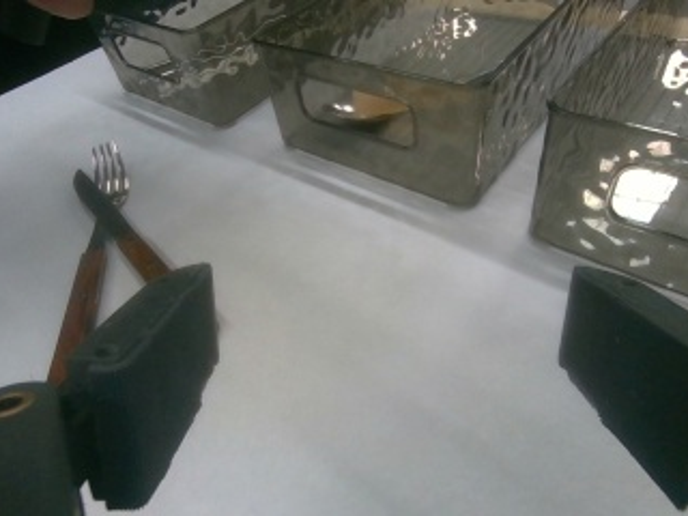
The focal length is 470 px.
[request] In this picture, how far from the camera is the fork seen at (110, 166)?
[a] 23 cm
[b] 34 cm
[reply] [b] 34 cm
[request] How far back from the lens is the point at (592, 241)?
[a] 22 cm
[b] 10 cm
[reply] [a] 22 cm
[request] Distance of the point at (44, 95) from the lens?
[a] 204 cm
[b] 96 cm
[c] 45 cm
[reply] [c] 45 cm
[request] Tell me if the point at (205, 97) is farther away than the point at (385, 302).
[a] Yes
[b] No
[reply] [a] Yes
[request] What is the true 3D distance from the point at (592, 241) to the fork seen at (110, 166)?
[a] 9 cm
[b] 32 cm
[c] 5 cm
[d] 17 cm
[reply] [b] 32 cm
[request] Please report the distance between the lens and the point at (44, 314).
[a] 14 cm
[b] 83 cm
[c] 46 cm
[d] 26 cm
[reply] [d] 26 cm
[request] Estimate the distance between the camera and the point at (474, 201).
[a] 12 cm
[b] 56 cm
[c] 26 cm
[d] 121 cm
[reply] [c] 26 cm
